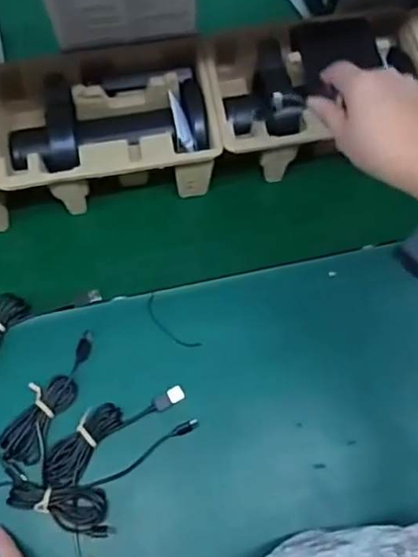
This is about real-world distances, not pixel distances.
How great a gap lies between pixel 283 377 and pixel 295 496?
120 mm

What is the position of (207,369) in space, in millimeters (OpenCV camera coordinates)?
(-1, 94, 637)

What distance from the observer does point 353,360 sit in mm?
673

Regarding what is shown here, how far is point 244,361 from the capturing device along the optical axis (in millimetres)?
648

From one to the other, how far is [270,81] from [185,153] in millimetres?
126

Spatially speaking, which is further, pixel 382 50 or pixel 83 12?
pixel 382 50

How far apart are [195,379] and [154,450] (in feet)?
0.265

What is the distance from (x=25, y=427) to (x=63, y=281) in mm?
196

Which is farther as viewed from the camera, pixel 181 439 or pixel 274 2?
pixel 274 2

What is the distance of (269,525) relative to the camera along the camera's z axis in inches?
23.47

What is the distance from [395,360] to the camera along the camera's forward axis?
66.5 centimetres

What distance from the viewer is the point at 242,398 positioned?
2.087 feet

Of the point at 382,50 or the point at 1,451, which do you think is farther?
the point at 382,50

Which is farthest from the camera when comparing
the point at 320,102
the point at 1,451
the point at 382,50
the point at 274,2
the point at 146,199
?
the point at 274,2

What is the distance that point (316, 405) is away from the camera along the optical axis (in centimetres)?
65.3

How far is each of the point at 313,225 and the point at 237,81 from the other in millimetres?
187

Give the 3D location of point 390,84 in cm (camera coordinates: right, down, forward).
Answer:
(12.5, -13.4, 42.7)

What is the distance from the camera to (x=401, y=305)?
664mm

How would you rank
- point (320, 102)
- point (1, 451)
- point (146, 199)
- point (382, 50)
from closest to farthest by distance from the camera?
point (320, 102) → point (1, 451) → point (382, 50) → point (146, 199)

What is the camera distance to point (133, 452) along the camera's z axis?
602 mm

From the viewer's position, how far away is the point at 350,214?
0.710 metres

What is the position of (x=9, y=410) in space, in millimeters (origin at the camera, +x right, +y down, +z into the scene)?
(-199, 131, 606)

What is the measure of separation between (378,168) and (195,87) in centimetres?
27.9
